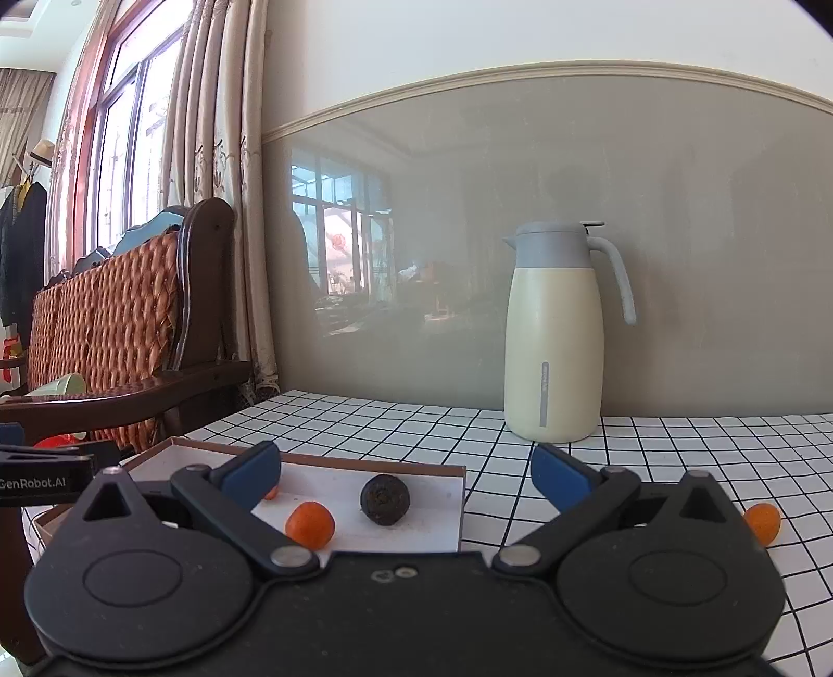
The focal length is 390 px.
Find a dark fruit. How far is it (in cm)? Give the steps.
Position in the image: (386, 499)
Edges: (367, 517), (403, 481)
Size in pixels = sqrt((403 - 367)^2 + (517 - 481)^2) = 51 px
Physical size ≈ 4.3 cm
Depth = focal length * physical size / size in pixels = 390 * 4.3 / 51 = 32.9 cm
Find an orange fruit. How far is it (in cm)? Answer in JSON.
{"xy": [310, 525], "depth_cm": 26.8}
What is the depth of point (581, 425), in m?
0.445
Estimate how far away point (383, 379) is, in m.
0.700
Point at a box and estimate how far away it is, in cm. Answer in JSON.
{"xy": [323, 461], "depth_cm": 34.9}
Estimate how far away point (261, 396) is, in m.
0.770
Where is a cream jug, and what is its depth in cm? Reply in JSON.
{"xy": [555, 334], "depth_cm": 43.3}
